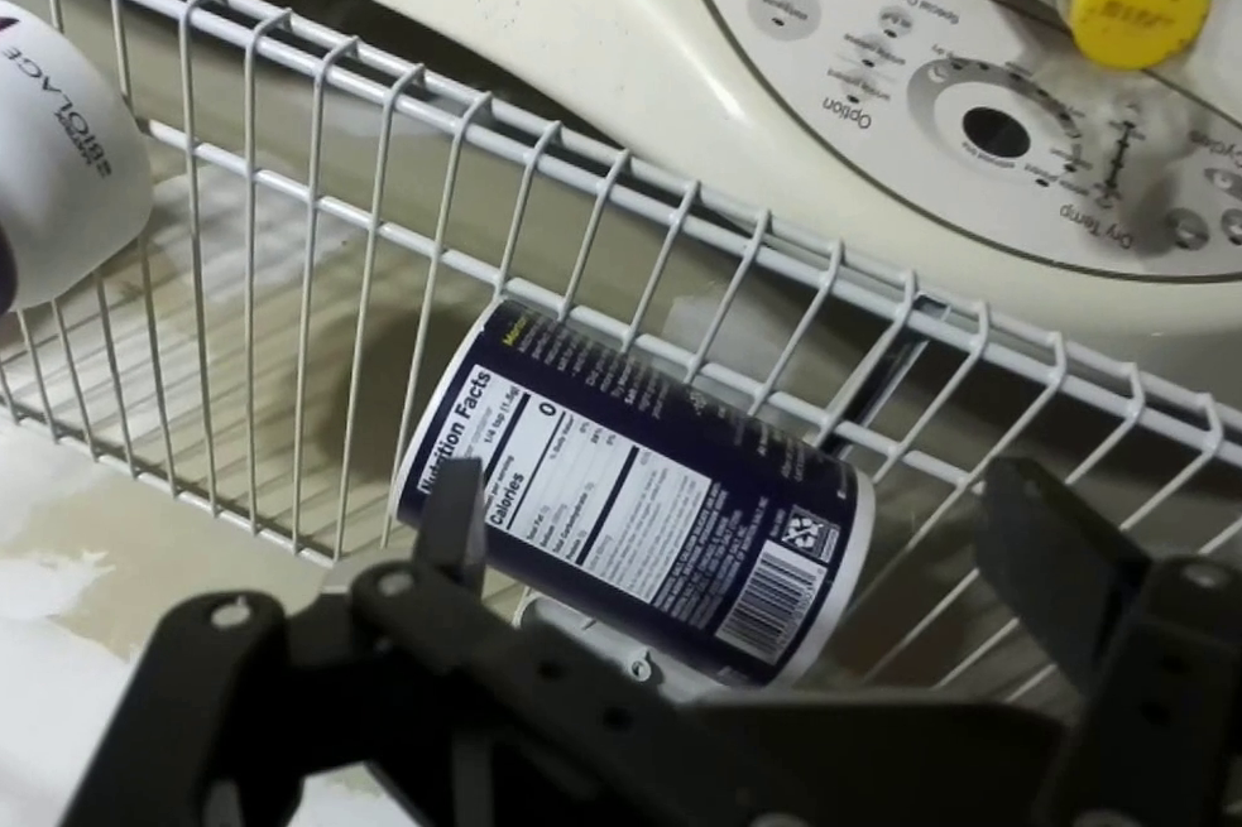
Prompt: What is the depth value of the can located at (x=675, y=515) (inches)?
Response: Approximately 10.8 in

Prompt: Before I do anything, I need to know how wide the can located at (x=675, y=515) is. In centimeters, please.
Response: Approximately 7.7 cm

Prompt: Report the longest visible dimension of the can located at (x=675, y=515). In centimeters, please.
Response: Approximately 13.6 cm

